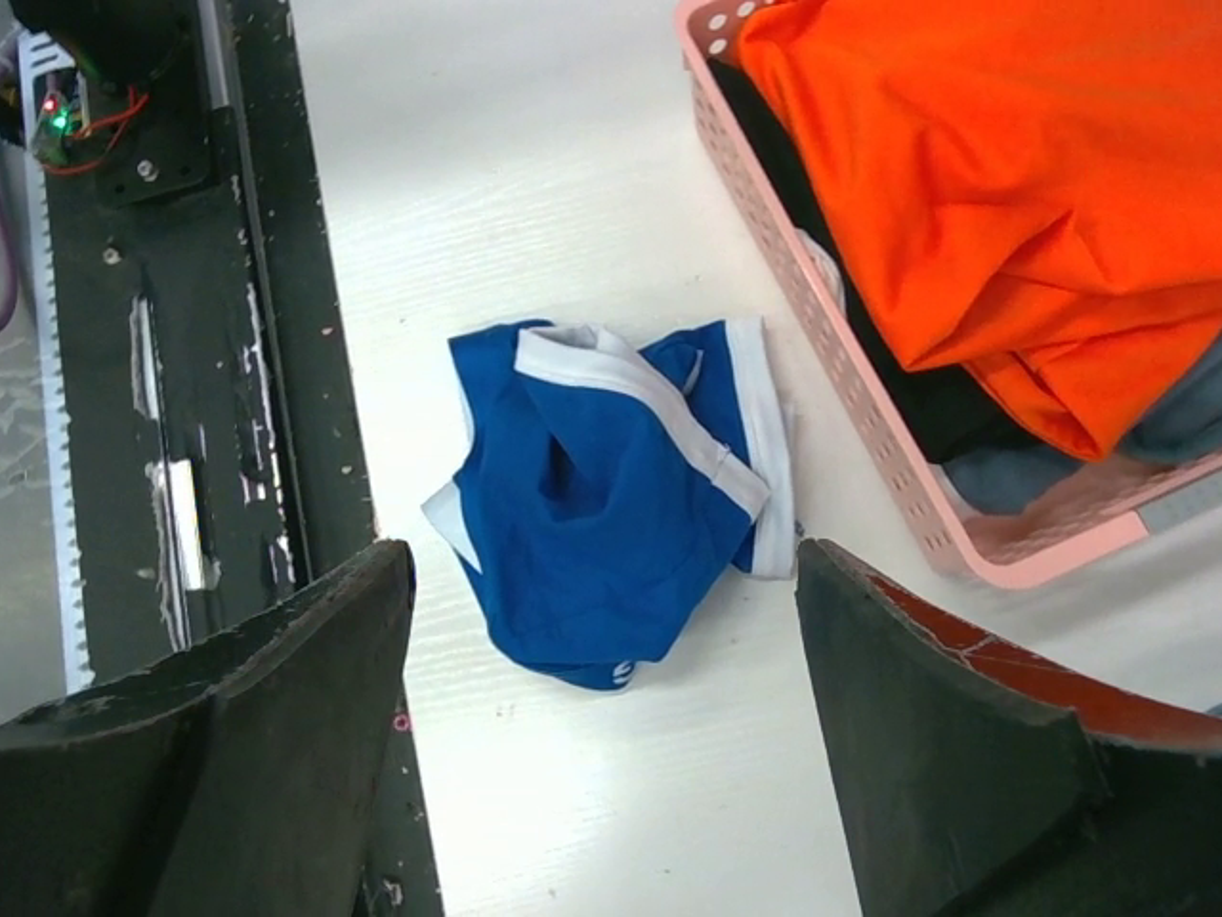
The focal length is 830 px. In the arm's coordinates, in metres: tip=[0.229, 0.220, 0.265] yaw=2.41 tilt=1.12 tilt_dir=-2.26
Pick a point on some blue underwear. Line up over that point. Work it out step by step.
Blue underwear: at (602, 564)
Where the gripper would land: (647, 610)
Error right in the image ≈ -0.020 m
Error up in the image ≈ 0.019 m
Image right, in the arm's axes = (cos(yaw), sin(yaw)) = (cos(2.41), sin(2.41)) = (-0.744, 0.668)
Image up, in the arm's axes = (-sin(yaw), cos(yaw)) = (-0.668, -0.744)
Move = error right × image right + error up × image up = -0.020 × (-0.744, 0.668) + 0.019 × (-0.668, -0.744) = (0.002, -0.027) m
New position = tip + move = (0.229, 0.220) + (0.002, -0.027) = (0.231, 0.193) m
Length of the move = √(0.002² + (-0.027)²) = 0.027 m
Lined up before the move (within 0.02 m)? 0.027 ≥ 0.02, so no
